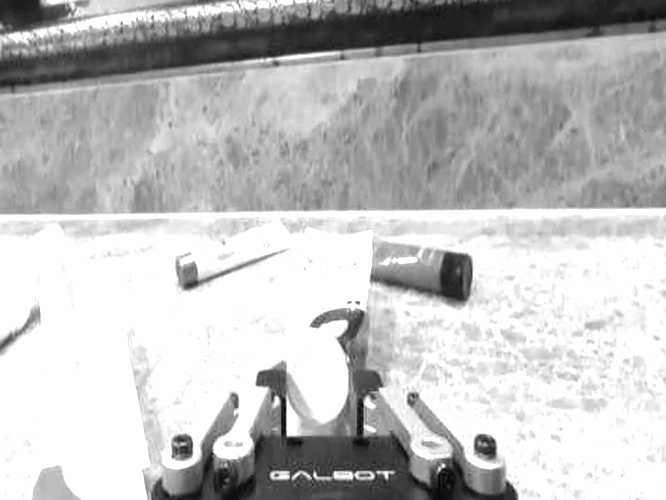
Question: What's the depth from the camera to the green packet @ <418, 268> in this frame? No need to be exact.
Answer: 36 centimetres from the camera.

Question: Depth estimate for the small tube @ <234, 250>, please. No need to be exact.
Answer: Around 41 centimetres.

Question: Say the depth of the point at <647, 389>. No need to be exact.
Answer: It's roughly 27 centimetres from the lens.

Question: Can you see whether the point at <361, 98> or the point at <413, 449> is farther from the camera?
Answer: The point at <361, 98>, I'd say.

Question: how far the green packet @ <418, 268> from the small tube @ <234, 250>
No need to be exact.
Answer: Best guess: 16 centimetres.

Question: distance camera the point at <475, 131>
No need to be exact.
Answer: 46 centimetres or so.

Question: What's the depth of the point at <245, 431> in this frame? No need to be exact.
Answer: Close to 14 centimetres.

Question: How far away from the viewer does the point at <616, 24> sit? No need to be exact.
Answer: Its depth is about 42 centimetres.

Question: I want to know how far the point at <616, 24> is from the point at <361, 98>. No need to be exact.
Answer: About 23 centimetres, straight-line.

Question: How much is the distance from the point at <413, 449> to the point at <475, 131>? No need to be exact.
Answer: roughly 37 centimetres

